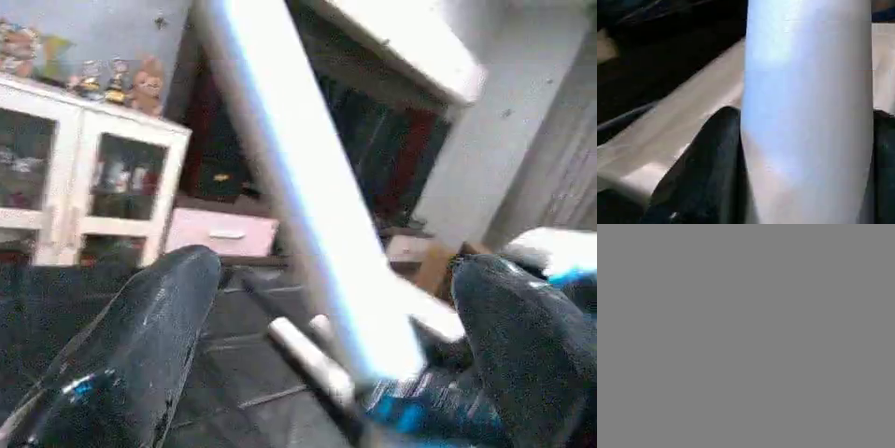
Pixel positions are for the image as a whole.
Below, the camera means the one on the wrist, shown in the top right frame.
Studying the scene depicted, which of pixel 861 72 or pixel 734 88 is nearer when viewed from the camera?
pixel 861 72

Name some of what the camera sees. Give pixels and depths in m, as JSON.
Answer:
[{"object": "leg", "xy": [808, 63], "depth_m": 0.084}]

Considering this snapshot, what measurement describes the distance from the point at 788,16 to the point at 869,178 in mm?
53

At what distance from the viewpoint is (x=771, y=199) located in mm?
84

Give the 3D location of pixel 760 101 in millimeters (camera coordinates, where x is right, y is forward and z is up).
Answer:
(4, 89, 3)

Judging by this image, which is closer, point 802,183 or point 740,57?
point 802,183

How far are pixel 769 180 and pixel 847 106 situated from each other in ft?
0.10

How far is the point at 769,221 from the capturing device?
8.4 centimetres

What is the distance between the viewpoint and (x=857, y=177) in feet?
0.28

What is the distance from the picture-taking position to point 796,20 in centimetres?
8.6

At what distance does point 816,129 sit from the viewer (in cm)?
8.3

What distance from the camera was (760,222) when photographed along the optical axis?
0.282ft

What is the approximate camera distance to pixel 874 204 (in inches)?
3.38

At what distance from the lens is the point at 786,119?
0.08m

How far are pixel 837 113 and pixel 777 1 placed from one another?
0.125 feet

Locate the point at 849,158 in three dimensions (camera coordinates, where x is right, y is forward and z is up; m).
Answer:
(0.029, 0.084, -0.013)

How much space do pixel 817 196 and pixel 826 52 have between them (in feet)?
0.13

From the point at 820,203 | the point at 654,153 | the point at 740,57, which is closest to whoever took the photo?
the point at 820,203
